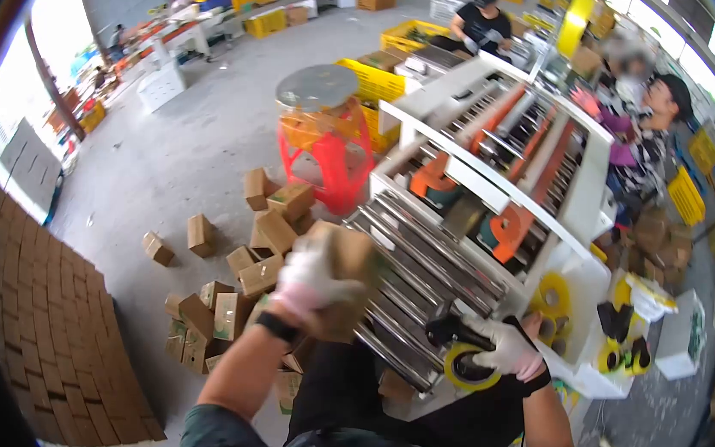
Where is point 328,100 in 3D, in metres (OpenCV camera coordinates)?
(-0.106, -0.427, 0.841)

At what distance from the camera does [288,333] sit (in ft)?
1.05

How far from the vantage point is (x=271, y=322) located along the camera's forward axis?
31.1 cm

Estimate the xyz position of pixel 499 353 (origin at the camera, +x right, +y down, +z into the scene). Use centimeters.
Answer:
(21.0, 19.8, 31.7)

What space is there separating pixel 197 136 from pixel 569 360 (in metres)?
2.67

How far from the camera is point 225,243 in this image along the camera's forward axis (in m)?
1.25

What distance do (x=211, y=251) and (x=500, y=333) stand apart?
4.406 ft

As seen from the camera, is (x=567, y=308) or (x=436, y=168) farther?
(x=567, y=308)

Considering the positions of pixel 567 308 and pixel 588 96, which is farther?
pixel 567 308

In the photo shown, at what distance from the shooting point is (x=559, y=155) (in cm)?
64.2

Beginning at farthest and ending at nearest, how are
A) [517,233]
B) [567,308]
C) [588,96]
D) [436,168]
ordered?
[567,308] → [588,96] → [436,168] → [517,233]

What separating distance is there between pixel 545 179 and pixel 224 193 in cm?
155.9

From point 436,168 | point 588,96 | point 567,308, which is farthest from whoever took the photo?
point 567,308

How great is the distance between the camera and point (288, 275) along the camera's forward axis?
1.249ft

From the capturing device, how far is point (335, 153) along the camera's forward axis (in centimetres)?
104.6

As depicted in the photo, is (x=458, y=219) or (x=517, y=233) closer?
(x=517, y=233)

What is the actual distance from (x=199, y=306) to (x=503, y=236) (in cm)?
108.6

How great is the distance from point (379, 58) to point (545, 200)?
68.36 inches

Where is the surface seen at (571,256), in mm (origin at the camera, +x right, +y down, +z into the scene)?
(480, 76, 443)

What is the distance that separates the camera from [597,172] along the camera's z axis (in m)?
0.44

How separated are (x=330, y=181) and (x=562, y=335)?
125.3cm

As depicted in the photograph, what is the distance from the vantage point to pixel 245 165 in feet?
5.01

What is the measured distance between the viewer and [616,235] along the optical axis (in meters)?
1.15
